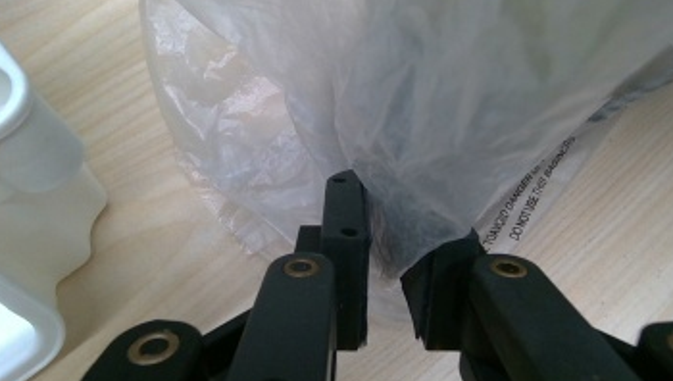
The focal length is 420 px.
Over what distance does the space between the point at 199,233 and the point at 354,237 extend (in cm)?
9.2

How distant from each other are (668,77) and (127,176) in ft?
0.786

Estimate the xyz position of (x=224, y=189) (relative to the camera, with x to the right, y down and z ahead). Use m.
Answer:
(-0.042, 0.000, 0.157)

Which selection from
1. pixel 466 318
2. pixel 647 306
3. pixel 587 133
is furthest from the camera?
pixel 587 133

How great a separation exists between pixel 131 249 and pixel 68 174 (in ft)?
0.189

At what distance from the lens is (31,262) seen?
12.2cm

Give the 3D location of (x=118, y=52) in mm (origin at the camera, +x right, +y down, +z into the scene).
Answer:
(-97, -61, 190)

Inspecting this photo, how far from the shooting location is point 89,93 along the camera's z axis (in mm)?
180

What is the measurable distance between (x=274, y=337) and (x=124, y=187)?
130 mm

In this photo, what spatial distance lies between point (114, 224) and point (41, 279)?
31 millimetres

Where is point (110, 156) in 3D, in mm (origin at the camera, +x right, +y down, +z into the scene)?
(-89, -13, 167)

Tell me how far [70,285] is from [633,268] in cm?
20.4

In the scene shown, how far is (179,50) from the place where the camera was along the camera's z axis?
0.178m

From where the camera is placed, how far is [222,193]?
0.524 feet

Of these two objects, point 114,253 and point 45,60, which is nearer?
point 114,253

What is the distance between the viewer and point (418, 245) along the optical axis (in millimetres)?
89

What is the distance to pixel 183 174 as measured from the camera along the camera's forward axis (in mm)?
165

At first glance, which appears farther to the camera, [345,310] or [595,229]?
[595,229]

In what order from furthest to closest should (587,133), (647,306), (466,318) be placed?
(587,133) → (647,306) → (466,318)

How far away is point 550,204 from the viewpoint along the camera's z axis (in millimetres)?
161

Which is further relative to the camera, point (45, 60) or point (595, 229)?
point (45, 60)

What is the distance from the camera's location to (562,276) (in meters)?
0.149

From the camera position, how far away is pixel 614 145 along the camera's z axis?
0.175 m
